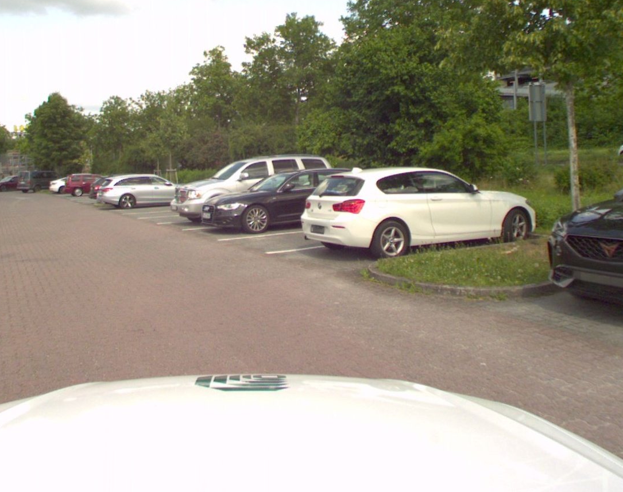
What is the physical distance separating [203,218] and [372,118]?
34.1 ft

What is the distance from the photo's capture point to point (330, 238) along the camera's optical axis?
9.06 metres

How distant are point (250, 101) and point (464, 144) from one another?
1154 inches

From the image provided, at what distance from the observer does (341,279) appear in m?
7.68

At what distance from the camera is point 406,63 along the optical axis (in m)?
19.8

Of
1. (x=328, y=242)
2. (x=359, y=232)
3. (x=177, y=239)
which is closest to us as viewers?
(x=359, y=232)

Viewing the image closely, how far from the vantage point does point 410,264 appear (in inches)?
310

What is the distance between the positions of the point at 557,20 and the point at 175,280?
20.9ft

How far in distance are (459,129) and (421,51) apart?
4.02m

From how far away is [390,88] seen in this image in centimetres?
1931

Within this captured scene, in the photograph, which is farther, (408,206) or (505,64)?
(408,206)

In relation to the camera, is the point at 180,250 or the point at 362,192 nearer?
the point at 362,192

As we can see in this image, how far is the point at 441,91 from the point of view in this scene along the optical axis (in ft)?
63.8

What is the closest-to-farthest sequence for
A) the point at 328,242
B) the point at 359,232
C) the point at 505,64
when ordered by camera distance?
1. the point at 505,64
2. the point at 359,232
3. the point at 328,242

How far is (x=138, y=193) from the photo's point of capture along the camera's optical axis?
23.0 m

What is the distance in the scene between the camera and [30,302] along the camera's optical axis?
658 centimetres

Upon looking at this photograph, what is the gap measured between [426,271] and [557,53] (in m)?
3.90

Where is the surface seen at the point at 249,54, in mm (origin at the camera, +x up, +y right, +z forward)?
(15223, -5079, 43115)

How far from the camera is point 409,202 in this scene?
30.1ft

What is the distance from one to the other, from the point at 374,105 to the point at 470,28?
12611mm

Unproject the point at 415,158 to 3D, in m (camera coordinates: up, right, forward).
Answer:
(3.13, 3.56, 20.24)

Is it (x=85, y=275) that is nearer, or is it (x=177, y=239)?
(x=85, y=275)

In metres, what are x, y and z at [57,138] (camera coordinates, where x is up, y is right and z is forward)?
(10.83, -26.41, 53.77)
